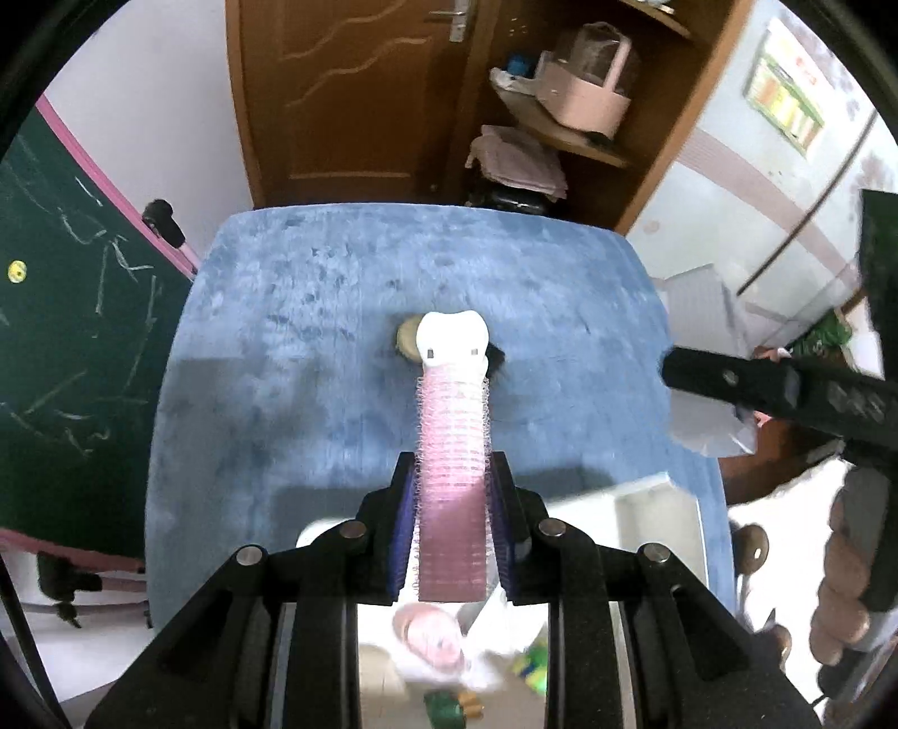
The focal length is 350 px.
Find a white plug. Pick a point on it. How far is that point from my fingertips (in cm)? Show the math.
Where the fingertips would meet: pixel (449, 465), depth ≈ 13.1 cm
White plug: pixel (447, 337), depth ≈ 12.4 cm
Forward = object depth - fingertip depth = 12.4 - 13.1 = -0.7 cm
Right of the fingertips ≈ -0.1 cm
Down from the fingertips ≈ -4.8 cm
Straight-line distance = √(forward² + right² + down²) = √((-0.7)² + (-0.1)² + (-4.8)²) = 4.9 cm
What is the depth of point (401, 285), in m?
0.377
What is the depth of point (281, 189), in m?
1.187
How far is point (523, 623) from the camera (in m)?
0.229
